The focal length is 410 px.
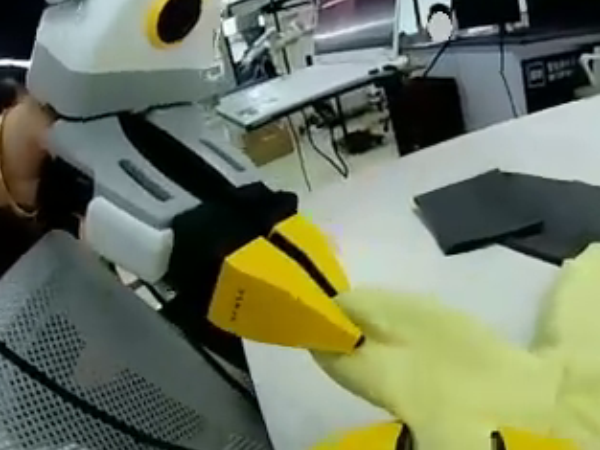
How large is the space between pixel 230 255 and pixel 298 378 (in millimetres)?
164

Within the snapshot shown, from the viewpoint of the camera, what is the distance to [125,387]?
0.186 meters

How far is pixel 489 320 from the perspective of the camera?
0.232 meters

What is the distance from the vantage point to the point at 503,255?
28.6 centimetres

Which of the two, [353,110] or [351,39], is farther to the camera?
[353,110]

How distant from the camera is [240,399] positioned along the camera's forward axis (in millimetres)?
254

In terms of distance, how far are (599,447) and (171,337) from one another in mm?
249

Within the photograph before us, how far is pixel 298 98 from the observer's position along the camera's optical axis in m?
0.562

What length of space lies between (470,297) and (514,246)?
0.069 m

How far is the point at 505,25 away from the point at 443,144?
2649mm

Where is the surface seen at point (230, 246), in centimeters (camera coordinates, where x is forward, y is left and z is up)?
(12.5, 2.2, -0.6)

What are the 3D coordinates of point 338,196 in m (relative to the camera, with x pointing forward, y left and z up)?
(0.504, -0.048, 0.036)

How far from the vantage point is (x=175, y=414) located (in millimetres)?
200

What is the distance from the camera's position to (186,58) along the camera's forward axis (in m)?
0.159

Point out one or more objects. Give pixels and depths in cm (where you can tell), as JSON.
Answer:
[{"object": "hem", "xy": [401, 330], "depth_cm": 12.5}, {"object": "black cable", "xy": [39, 366]}]

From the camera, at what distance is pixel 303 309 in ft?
0.397

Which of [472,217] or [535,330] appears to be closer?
[535,330]

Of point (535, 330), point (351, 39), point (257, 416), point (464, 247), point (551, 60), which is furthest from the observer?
point (551, 60)
